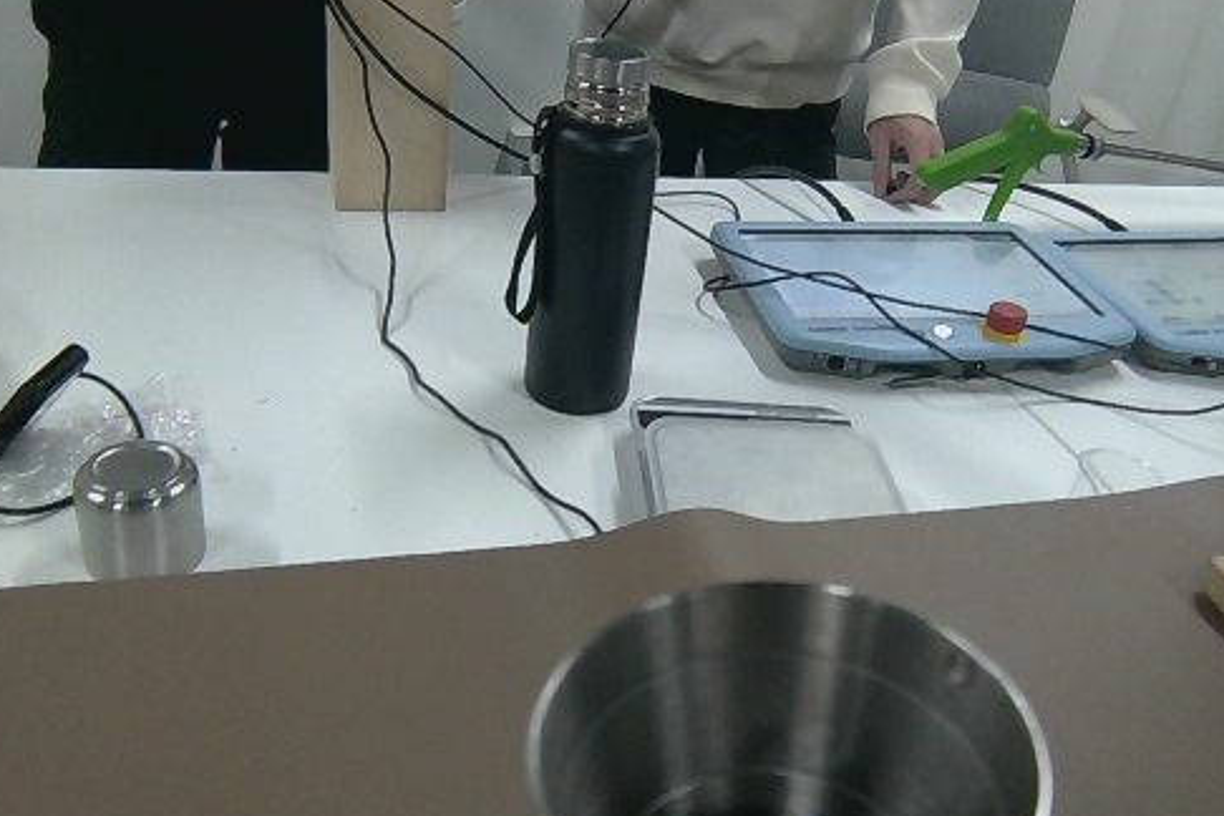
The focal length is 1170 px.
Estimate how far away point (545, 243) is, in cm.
71.5
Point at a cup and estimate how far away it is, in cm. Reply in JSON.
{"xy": [794, 784], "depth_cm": 19.6}
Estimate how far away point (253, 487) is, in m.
0.66
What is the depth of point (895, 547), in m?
0.51
